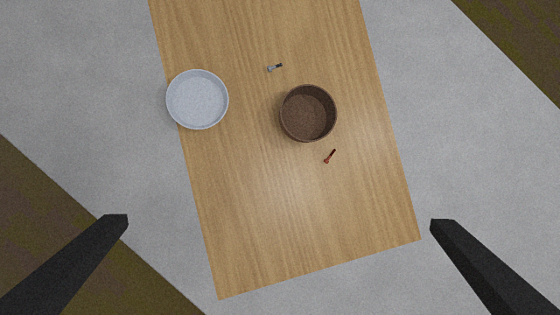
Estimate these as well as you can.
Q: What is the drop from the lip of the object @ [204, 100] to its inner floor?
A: 0.013 m
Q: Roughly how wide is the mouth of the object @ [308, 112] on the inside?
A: 0.074 m
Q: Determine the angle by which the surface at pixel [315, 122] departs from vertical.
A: 90°
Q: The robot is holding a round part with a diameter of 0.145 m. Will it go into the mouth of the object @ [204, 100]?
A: no
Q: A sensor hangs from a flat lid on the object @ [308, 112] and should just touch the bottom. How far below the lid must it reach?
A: 0.033 m
